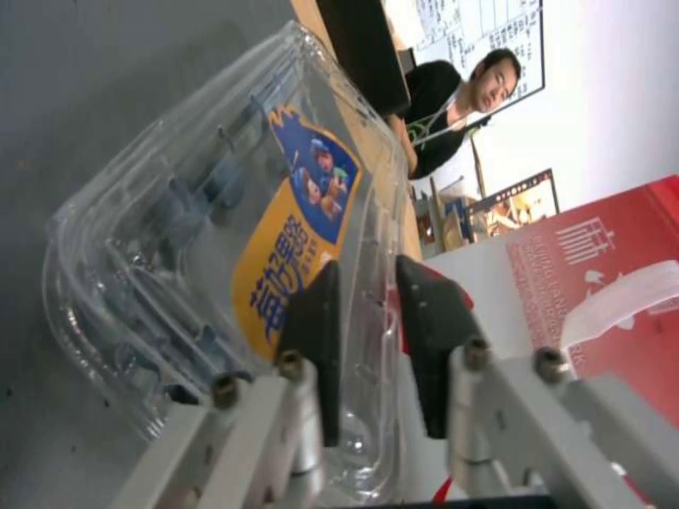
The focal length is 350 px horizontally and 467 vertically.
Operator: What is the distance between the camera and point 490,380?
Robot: Looks like 81 millimetres.
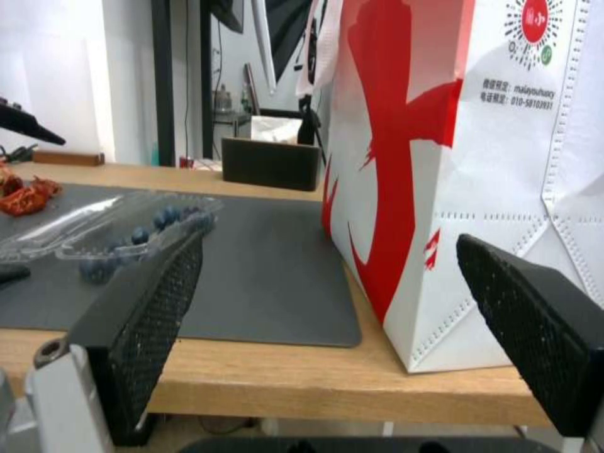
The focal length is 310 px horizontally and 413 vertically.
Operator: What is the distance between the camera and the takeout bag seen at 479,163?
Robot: Looks like 192 millimetres.
